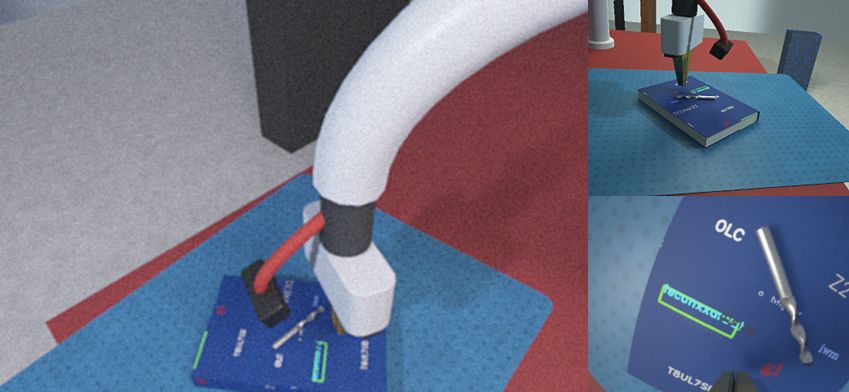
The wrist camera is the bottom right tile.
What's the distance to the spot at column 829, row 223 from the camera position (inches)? 3.4 inches
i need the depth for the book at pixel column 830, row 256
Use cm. 9.1 centimetres
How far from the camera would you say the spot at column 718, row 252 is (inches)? 4.0 inches
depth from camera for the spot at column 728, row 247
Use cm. 9.9 centimetres
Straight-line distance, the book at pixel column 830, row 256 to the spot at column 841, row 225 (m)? 0.018 metres
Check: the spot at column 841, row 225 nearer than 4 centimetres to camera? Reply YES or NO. NO
